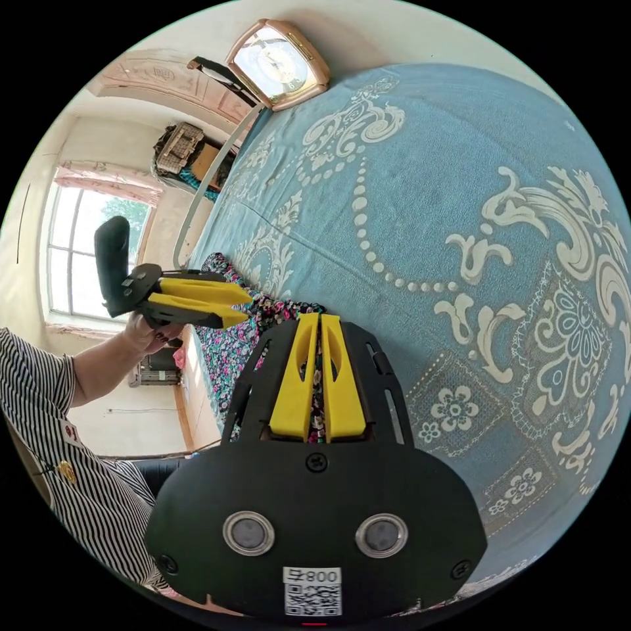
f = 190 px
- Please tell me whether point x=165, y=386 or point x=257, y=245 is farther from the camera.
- Point x=165, y=386.
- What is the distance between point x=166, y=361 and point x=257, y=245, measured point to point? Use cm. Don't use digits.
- Three hundred fifty-one centimetres.
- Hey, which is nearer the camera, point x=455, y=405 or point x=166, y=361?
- Point x=455, y=405.
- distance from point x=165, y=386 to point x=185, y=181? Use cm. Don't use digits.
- Three hundred thirty centimetres.
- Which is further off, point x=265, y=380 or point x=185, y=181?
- Point x=185, y=181.
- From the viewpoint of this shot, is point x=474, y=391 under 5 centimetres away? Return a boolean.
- False
